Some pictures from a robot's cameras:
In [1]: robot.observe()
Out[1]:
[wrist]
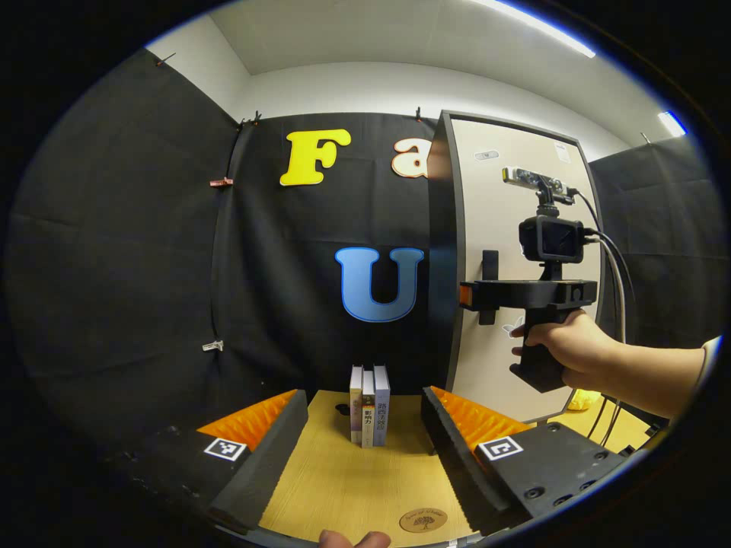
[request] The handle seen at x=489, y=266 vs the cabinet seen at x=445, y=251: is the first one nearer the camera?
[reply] yes
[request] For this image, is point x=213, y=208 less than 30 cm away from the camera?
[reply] no
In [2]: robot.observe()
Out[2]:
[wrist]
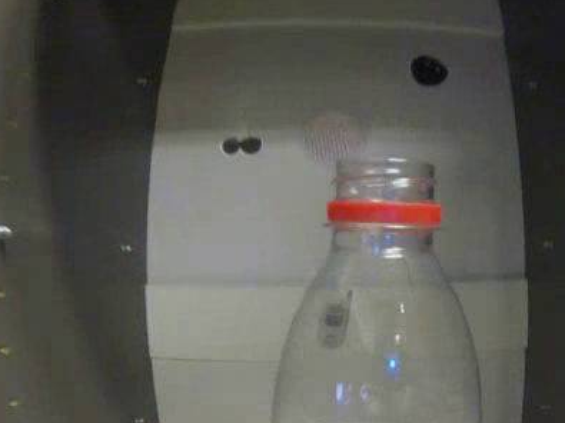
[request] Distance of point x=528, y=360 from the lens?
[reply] roughly 34.7 cm
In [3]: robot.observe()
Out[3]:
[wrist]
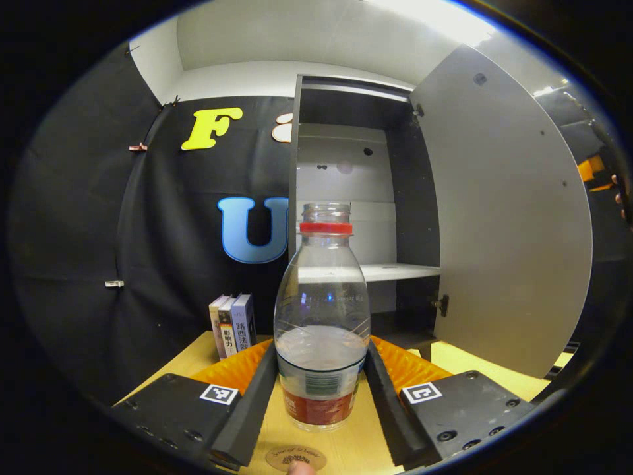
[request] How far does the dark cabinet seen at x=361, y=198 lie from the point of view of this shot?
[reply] roughly 71.4 cm
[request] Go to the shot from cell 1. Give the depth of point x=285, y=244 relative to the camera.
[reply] roughly 87.0 cm
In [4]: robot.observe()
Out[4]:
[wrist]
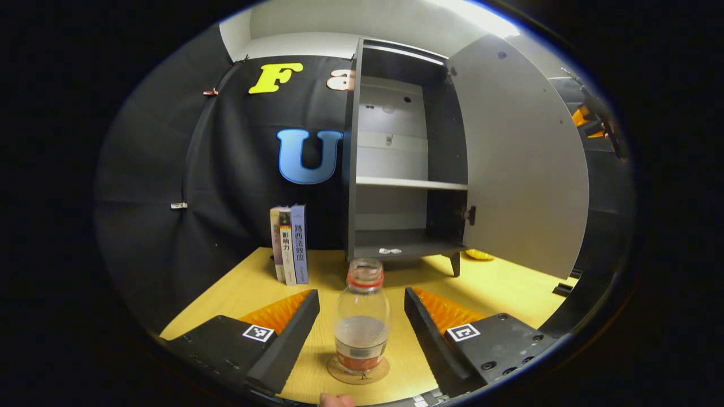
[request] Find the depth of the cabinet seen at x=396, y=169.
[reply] roughly 70.4 cm
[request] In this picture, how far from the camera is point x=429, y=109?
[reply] roughly 66.9 cm
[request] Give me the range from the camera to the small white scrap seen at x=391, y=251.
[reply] roughly 46.9 cm
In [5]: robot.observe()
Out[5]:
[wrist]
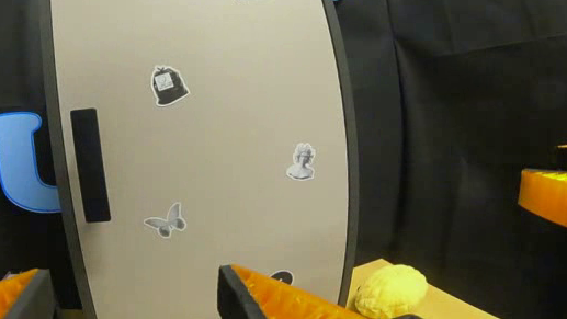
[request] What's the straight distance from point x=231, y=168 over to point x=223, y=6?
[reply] roughly 22.4 cm
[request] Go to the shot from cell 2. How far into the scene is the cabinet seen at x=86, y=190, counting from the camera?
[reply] roughly 30.1 cm
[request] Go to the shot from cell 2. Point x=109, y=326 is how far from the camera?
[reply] roughly 32.0 cm
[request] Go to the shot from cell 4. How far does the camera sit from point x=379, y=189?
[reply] roughly 68.7 cm
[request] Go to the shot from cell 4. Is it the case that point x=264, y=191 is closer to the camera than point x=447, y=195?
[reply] no
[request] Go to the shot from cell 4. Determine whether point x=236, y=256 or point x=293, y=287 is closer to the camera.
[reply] point x=293, y=287
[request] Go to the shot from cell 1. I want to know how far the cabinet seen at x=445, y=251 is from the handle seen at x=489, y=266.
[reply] roughly 13.9 cm
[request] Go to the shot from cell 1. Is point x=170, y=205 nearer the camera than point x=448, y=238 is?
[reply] no
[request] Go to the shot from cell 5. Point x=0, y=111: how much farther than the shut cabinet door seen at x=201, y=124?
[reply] roughly 23.6 cm
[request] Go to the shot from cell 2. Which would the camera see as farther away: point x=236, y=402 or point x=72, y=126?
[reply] point x=236, y=402
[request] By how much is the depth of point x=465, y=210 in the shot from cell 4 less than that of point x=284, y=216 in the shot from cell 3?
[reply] 35.3 cm
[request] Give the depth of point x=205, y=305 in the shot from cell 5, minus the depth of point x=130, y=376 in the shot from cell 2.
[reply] 10.2 cm
